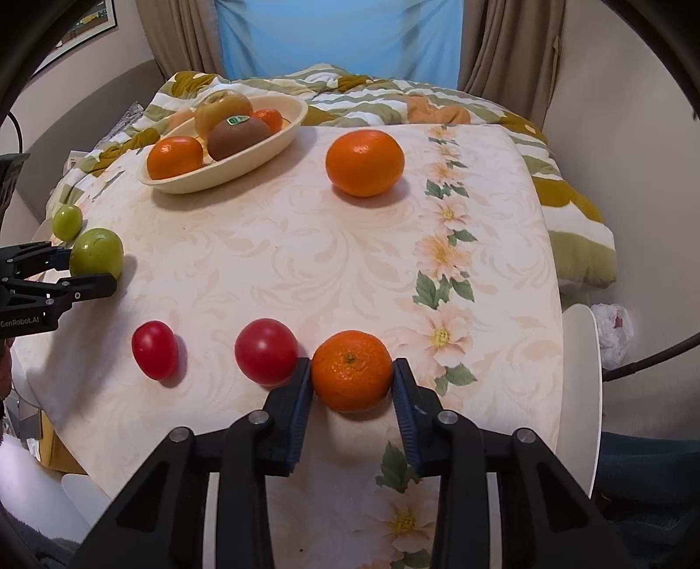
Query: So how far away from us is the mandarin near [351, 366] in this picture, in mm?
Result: approx. 102mm
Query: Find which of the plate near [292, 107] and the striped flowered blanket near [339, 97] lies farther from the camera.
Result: the striped flowered blanket
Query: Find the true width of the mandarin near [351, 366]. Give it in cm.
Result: approx. 3.4cm
